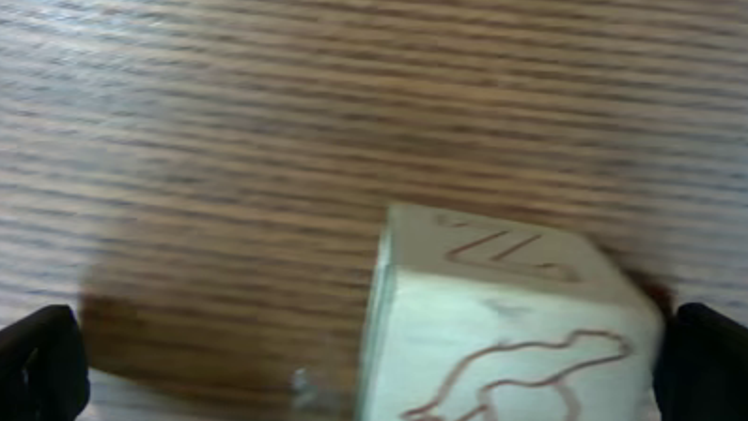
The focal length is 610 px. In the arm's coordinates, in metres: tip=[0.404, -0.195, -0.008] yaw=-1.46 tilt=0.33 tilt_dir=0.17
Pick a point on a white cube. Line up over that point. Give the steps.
White cube: pixel (514, 329)
Spot straight below the gripper: (374, 339)
Gap right in the picture ≈ 0.016 m
Gap up in the picture ≈ 0.014 m
Picture right, in the arm's axes = (cos(yaw), sin(yaw)) = (cos(-1.46), sin(-1.46)) = (0.111, -0.994)
Picture up, in the arm's axes = (-sin(yaw), cos(yaw)) = (0.994, 0.111)
Move = gap right × picture right + gap up × picture up = 0.016 × (0.111, -0.994) + 0.014 × (0.994, 0.111) = (0.016, -0.014) m
Goal = tip + move = (0.404, -0.195) + (0.016, -0.014) = (0.420, -0.209) m
Length of the move = √(0.016² + (-0.014)²) = 0.021 m
Lined up to begin with (within 0.02 m)? 0.021 ≥ 0.02, so no
